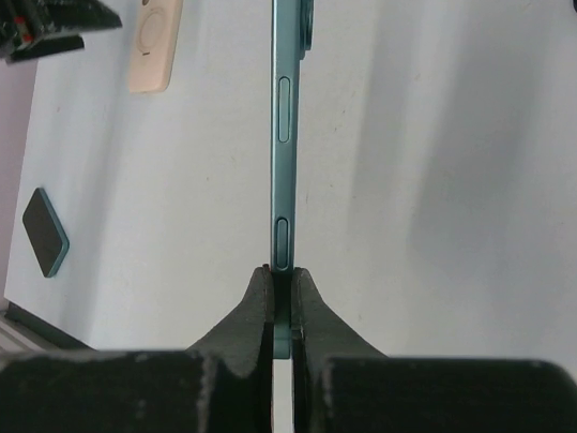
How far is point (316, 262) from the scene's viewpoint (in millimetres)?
348

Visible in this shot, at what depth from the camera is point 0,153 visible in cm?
73.2

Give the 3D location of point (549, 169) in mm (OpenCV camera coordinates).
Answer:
(160, -28, 255)

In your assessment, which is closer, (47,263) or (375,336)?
(375,336)

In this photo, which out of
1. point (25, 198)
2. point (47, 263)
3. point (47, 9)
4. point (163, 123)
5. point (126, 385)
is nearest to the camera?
point (126, 385)

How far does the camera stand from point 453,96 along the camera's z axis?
29.6 centimetres

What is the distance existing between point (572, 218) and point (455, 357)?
4.42 inches

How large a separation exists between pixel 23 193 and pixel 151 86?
0.38m

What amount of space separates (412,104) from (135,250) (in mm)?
358

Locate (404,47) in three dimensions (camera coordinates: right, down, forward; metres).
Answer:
(0.089, -0.129, 0.323)

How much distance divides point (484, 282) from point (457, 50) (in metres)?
0.16

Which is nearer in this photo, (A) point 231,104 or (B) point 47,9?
(B) point 47,9

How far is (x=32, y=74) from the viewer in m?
0.76

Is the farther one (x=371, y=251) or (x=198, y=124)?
(x=198, y=124)

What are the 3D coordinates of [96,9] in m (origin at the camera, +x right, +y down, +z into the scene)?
(-0.181, -0.195, 0.395)

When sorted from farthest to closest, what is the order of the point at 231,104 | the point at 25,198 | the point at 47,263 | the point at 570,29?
1. the point at 25,198
2. the point at 47,263
3. the point at 231,104
4. the point at 570,29

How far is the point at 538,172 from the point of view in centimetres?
25.8

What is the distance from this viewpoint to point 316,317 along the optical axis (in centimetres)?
9.6

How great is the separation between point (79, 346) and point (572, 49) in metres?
0.61

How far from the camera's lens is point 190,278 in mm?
440

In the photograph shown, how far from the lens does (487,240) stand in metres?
0.27

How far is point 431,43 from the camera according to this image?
31.0cm

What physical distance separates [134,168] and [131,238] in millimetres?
87
